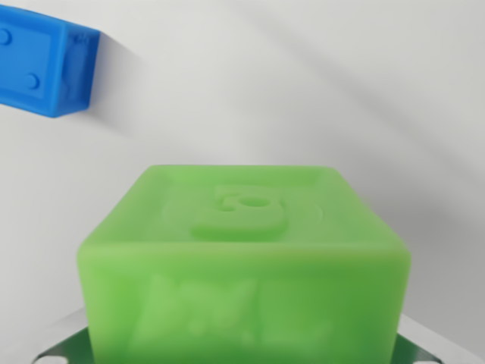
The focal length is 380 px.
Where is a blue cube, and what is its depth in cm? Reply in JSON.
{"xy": [48, 53], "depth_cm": 21.5}
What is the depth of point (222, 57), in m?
0.261
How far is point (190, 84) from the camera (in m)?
0.266
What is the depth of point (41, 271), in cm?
30.6
